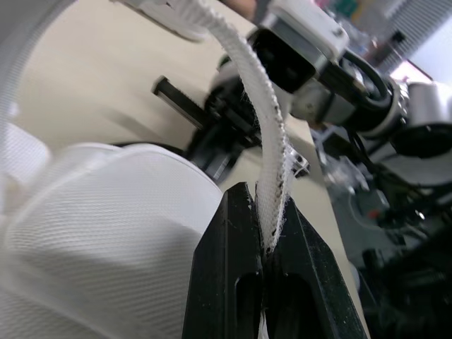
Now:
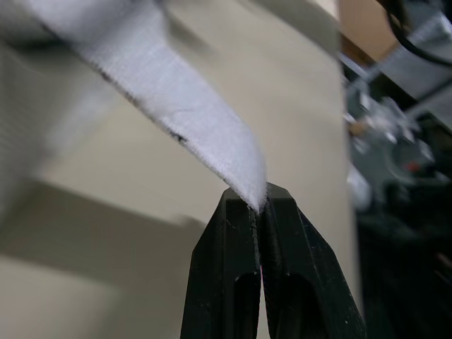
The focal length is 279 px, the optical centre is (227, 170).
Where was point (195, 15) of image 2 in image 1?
[224, 182]
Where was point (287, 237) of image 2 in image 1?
on the gripper
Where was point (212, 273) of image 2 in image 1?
on the gripper
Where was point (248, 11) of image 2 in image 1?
[255, 162]
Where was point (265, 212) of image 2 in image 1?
on the gripper
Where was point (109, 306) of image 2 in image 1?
out of view
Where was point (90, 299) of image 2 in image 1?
out of view
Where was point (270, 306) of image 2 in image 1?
on the gripper
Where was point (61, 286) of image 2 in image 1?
out of view
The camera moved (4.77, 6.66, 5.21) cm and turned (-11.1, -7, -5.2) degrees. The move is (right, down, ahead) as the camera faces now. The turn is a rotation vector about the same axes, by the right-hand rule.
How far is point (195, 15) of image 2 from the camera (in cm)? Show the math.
Same point in image 1: (224, 182)
Lens distortion: small
With the camera's turn undone = (224, 182) rotated by (11.1, 7, 5.2) degrees = (260, 129)
Shift in y = 129 - 15 = 114 px
Pixels from centre = 129 - 170 = -41 px
Depth = (focal length * move down - pixels from centre * move ahead) / shift = (279 * 6.66 - (-41) * 5.21) / 114 = (1858.14 - (-213.61)) / 114 = 2071.75 / 114 = 18.2 cm
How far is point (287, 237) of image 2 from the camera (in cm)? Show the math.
Same point in image 1: it moves with the camera, so can't triangulate
Depth by eye: about 6.6 cm
